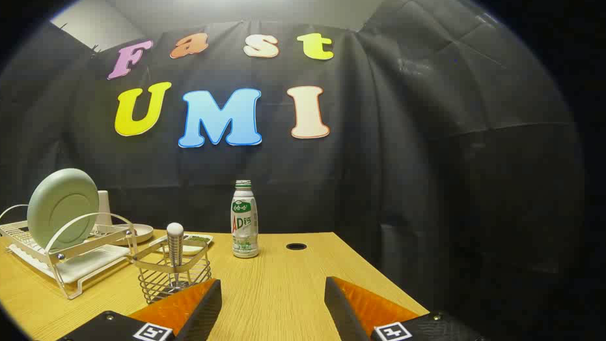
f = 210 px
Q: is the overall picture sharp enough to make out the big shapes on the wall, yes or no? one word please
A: yes
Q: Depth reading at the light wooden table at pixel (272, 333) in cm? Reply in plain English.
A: Depth: 14.3 centimetres.
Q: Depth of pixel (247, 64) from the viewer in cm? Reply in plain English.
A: The depth is 90.2 centimetres.
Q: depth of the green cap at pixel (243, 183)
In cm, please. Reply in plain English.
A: Looks like 46.5 centimetres.
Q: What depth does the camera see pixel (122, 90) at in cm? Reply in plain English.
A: Somewhere near 75.0 centimetres.
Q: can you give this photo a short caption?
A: gripper facing a table with kitchen items
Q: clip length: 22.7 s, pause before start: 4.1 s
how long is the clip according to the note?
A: 22.7 seconds
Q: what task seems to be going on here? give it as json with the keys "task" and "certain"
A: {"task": "handling items on a table with a gripper, exact goal unclear", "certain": false}
